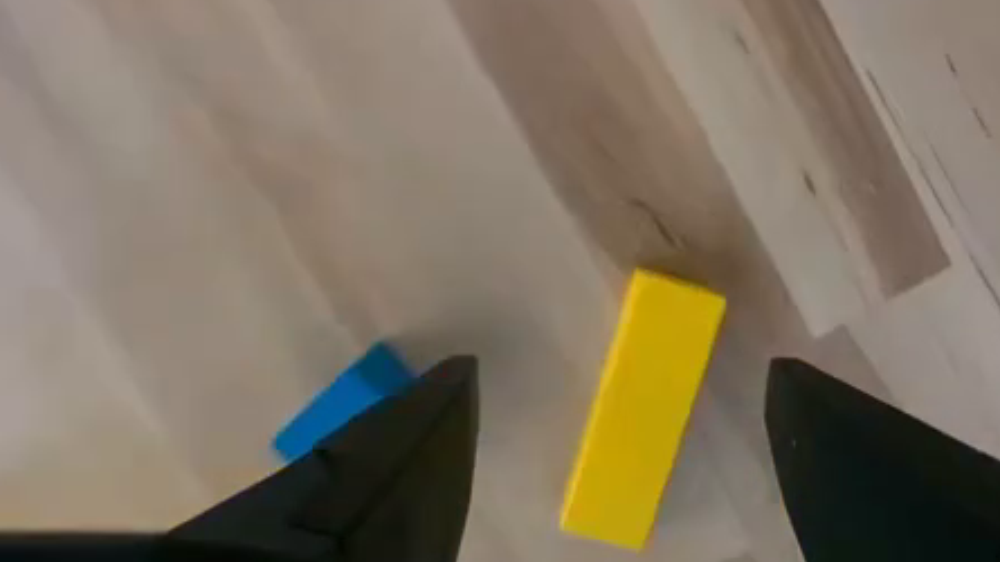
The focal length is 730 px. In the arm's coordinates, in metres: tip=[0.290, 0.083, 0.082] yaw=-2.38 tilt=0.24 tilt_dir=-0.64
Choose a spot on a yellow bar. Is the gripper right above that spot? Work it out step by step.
Yellow bar: at (643, 408)
Where the gripper would land: (621, 304)
Offset right in the picture ≈ 0.006 m
Offset up in the picture ≈ -0.027 m
Picture right, in the arm's axes = (cos(yaw), sin(yaw)) = (cos(-2.38), sin(-2.38)) = (-0.724, -0.690)
Picture up, in the arm's axes = (-sin(yaw), cos(yaw)) = (0.690, -0.724)
Move = offset right × picture right + offset up × picture up = 0.006 × (-0.724, -0.690) + (-0.027) × (0.690, -0.724) = (-0.023, 0.015) m
New position = tip + move = (0.290, 0.083) + (-0.023, 0.015) = (0.267, 0.098) m
Distance to move = √((-0.023)² + 0.015²) = 0.027 m
Lined up (within 0.02 m)? 0.027 ≥ 0.02, so no
